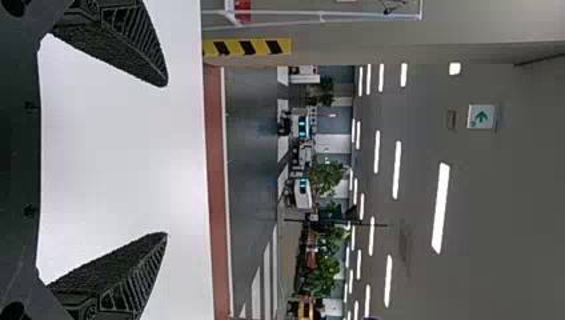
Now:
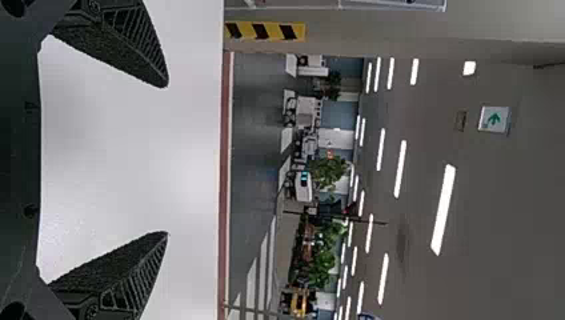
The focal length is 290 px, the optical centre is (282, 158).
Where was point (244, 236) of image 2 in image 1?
[246, 247]
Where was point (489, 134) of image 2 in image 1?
[478, 131]
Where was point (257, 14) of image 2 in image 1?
[244, 31]
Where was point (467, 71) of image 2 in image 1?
[452, 71]
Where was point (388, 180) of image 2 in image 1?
[386, 182]
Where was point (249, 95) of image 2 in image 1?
[243, 107]
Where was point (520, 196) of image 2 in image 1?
[512, 190]
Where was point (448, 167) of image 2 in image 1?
[442, 165]
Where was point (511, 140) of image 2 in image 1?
[499, 137]
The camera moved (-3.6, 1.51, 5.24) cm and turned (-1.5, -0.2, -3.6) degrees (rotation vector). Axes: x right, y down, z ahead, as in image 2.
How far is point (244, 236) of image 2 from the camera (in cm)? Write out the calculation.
In image 1: (246, 247)
Lens distortion: small
With the camera's turn undone = (246, 247) rotated by (1.5, 0.2, 3.6) degrees = (242, 236)
Shift in x = 242 - 244 = -2 px, too small to triangulate
Depth: about 413.5 cm
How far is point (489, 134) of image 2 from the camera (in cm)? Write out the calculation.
In image 1: (478, 131)
Lens distortion: small
With the camera's turn undone = (478, 131) rotated by (1.5, 0.2, 3.6) degrees = (481, 136)
Shift in x = 481 - 489 = -8 px, too small to triangulate
Depth: about 300.7 cm
